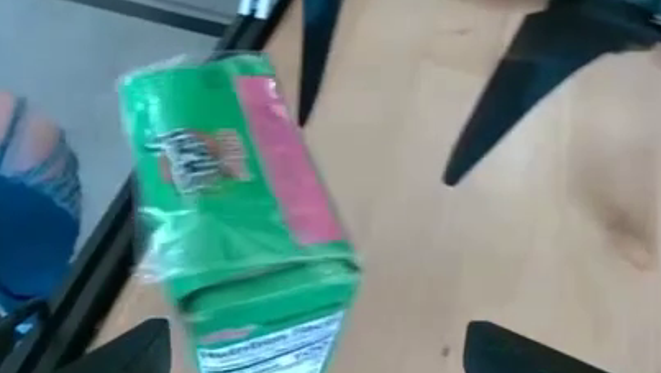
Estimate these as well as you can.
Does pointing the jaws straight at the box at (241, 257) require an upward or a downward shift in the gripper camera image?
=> up
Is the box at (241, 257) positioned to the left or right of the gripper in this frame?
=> left
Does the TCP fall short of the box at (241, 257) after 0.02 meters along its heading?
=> no
